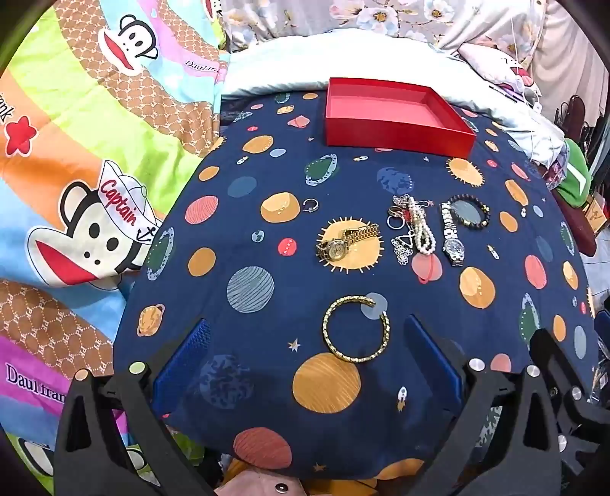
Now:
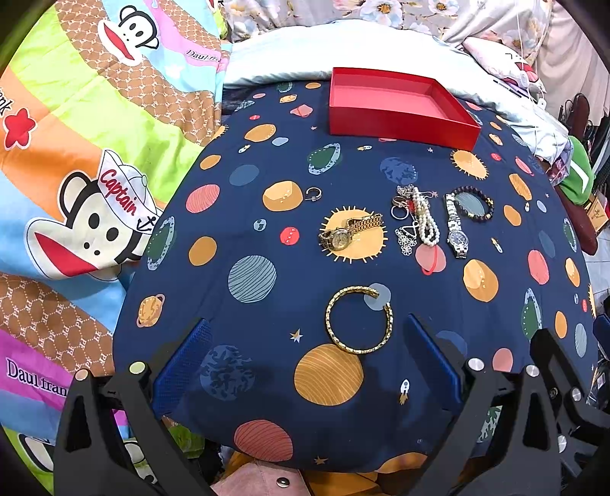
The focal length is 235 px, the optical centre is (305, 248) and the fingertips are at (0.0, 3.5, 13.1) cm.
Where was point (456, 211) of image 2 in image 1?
[452, 220]
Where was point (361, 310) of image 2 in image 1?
[358, 320]
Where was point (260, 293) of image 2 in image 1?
[258, 304]
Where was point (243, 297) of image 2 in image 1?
[242, 307]
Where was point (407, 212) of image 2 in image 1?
[403, 221]
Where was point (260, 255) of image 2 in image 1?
[258, 266]
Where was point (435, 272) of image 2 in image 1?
[432, 281]
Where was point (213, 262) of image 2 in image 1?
[212, 273]
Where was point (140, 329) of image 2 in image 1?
[140, 338]
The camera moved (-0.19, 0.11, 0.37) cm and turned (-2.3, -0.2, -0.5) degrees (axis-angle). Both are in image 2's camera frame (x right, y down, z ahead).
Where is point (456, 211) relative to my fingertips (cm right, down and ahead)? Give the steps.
In image 1: (452, 220)
Lens distortion: too large to triangulate
Estimated depth ≈ 23.8 cm
Right of the camera ≈ 18.3 cm
Down from the camera ≈ -4.4 cm
From the fingertips = (right, down, depth) − fingertips = (18.3, -4.4, 23.8) − (0.0, 3.5, 13.1) = (18.3, -7.9, 10.7) cm
Between the fingers? no
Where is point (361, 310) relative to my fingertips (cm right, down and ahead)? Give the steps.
In image 1: (358, 320)
Lens distortion: small
Corrected for the turn = (358, 320) rotated by (2.3, 0.2, 0.5) degrees = (358, 310)
Parallax in x = 358 − 361 = -3 px, too small to triangulate
Estimated depth ≈ 19.4 cm
Right of the camera ≈ 4.9 cm
Down from the camera ≈ 5.4 cm
From the fingertips = (right, down, depth) − fingertips = (4.9, 5.4, 19.4) − (0.0, 3.5, 13.1) = (4.9, 1.9, 6.3) cm
Between the fingers? no
